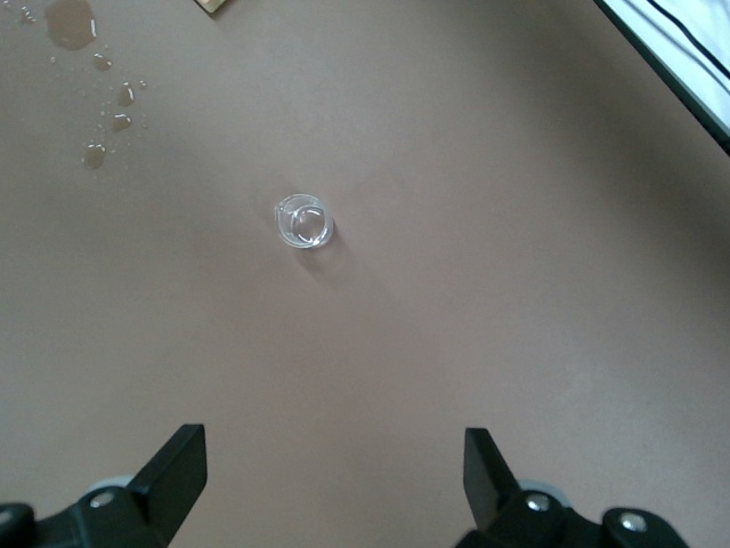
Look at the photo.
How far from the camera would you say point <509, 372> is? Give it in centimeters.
43.9
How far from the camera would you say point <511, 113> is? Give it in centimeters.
43.8
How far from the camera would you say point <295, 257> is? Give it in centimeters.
45.4
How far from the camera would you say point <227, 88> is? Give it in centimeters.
45.9
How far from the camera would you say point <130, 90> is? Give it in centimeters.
46.7
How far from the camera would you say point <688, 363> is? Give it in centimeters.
42.7
